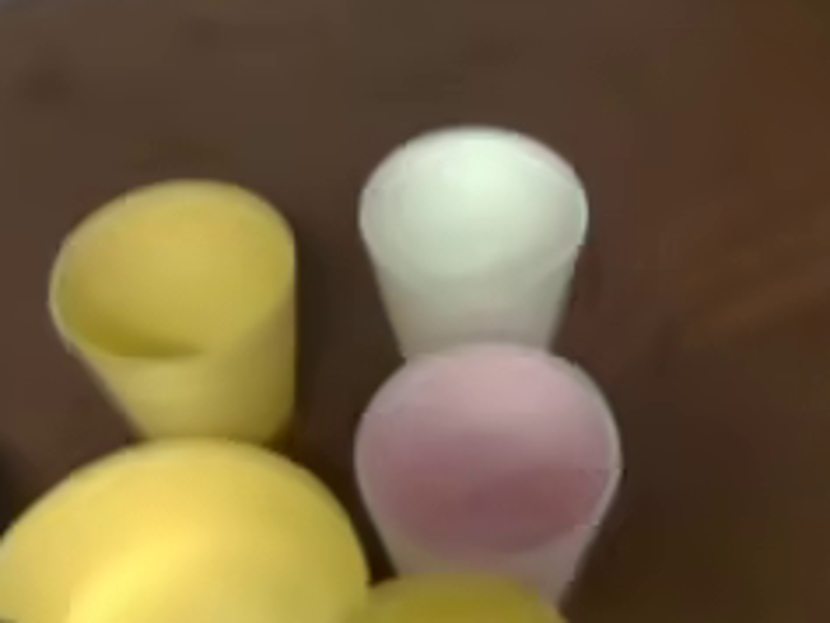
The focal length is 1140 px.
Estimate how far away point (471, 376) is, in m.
0.366
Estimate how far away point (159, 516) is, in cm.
38.5
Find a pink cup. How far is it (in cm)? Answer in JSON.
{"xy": [485, 435], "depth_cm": 38.1}
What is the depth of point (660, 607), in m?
0.397
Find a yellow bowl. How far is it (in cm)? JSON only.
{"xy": [173, 575], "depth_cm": 39.3}
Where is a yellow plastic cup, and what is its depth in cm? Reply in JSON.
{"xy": [173, 267], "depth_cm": 40.1}
